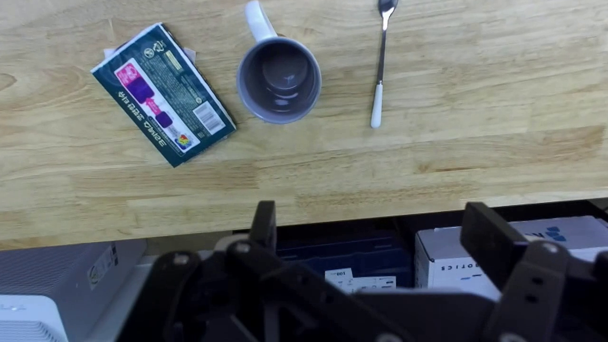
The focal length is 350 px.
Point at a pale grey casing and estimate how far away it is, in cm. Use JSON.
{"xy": [47, 275], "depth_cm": 96.6}
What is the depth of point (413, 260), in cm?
87.3
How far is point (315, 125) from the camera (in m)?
0.493
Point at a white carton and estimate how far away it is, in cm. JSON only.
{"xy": [446, 259], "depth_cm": 75.7}
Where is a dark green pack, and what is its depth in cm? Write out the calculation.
Position in the image: (164, 94)
Edge pixels: (134, 122), (198, 71)
Span in pixels = sqrt((198 - 134)^2 + (122 - 71)^2) = 82 px
Real span ≈ 11.0 cm
Distance from the camera = focal length * real span / span in pixels = 350 * 11.0 / 82 = 47.0 cm
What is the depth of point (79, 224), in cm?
57.1
